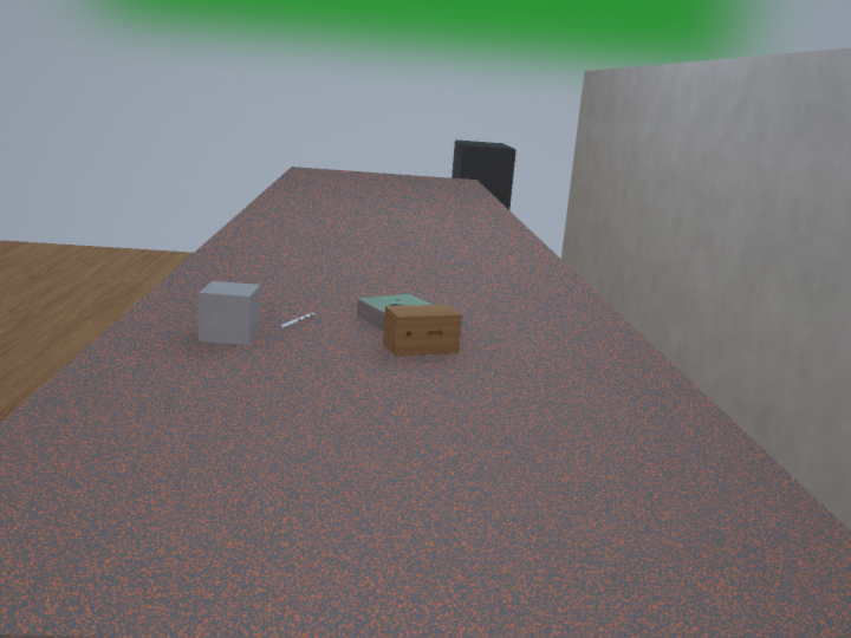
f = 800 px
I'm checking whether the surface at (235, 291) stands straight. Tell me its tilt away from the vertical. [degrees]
88
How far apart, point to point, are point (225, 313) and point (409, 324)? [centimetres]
16.2
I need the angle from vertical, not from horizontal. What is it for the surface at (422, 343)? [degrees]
1
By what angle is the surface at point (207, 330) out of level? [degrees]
90
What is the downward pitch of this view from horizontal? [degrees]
16
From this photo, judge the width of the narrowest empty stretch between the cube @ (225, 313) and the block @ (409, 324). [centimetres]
11.7
